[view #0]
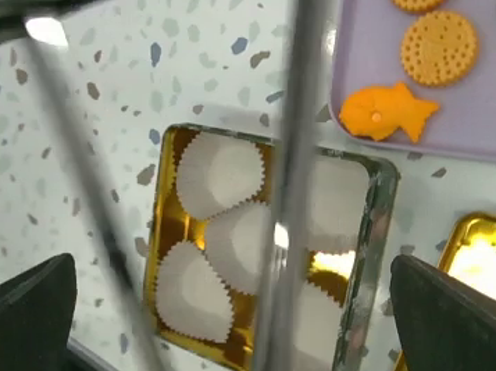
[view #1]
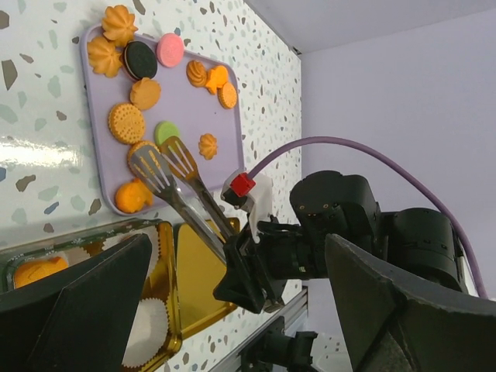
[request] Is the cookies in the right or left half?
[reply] left
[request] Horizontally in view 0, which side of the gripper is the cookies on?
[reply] right
